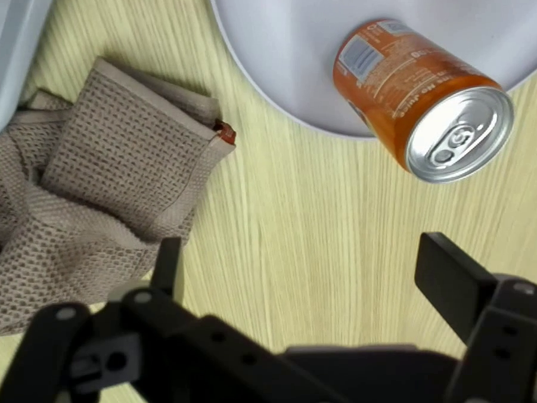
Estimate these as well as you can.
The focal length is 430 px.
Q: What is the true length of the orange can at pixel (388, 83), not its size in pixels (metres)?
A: 0.111 m or so.
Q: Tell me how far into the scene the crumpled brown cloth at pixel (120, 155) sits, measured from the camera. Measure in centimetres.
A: I'd estimate 26.5 cm.
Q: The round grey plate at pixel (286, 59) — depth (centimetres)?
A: It's roughly 27.9 cm from the lens.
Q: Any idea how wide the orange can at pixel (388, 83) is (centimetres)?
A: That'd be about 5.6 cm.
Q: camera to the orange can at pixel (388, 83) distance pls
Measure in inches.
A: It's roughly 9.0 in from the lens.
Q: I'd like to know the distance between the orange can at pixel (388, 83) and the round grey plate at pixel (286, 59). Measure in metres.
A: 0.074 m or so.
